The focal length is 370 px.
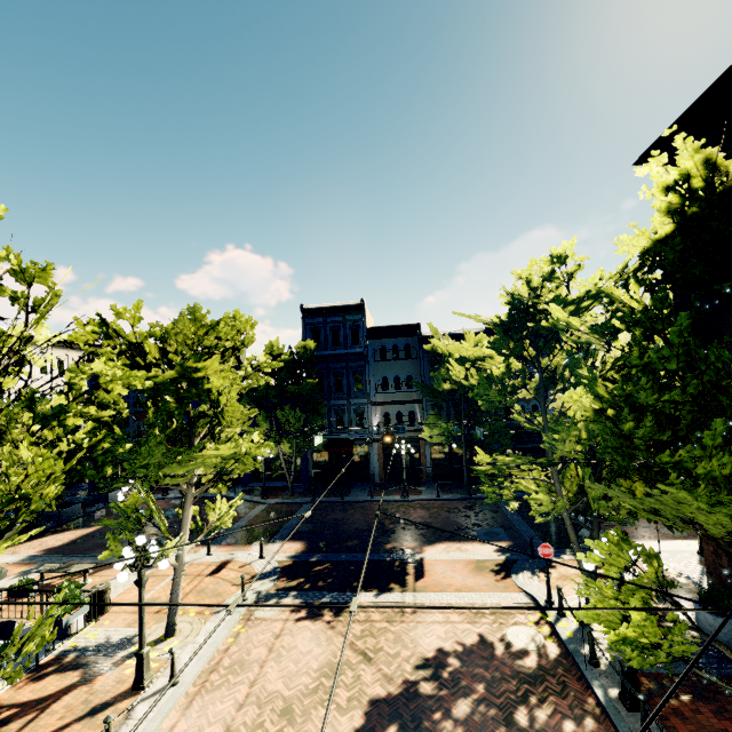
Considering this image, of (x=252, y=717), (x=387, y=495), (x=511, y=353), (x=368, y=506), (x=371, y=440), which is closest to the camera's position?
(x=252, y=717)

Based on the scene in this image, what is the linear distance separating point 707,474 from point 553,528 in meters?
16.2

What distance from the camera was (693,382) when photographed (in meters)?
4.59

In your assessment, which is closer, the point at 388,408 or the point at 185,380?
the point at 185,380

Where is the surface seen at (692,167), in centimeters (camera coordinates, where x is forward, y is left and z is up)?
(499, -445, 270)

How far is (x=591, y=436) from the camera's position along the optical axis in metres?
10.8

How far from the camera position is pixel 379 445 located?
28625 mm

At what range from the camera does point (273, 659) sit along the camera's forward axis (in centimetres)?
1018

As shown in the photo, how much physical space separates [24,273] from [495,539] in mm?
19047

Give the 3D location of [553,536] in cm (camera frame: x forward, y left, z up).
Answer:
(1705, -871, -796)

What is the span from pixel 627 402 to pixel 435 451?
78.0 ft

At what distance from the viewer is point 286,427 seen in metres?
26.2

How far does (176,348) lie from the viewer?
1167 cm

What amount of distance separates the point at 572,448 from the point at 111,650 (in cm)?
1440

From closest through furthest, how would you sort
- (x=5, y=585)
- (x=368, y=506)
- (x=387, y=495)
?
(x=5, y=585) → (x=368, y=506) → (x=387, y=495)

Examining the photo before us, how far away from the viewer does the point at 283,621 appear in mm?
11852

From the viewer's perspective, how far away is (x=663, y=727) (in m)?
7.46

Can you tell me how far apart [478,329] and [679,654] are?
23.8 metres

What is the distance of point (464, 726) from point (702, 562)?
40.0 feet

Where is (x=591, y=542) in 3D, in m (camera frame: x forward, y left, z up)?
(7.12, -4.40, -3.44)

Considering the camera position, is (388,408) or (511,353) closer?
(511,353)

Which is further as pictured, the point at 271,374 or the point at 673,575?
the point at 271,374

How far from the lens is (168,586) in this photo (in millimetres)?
14320
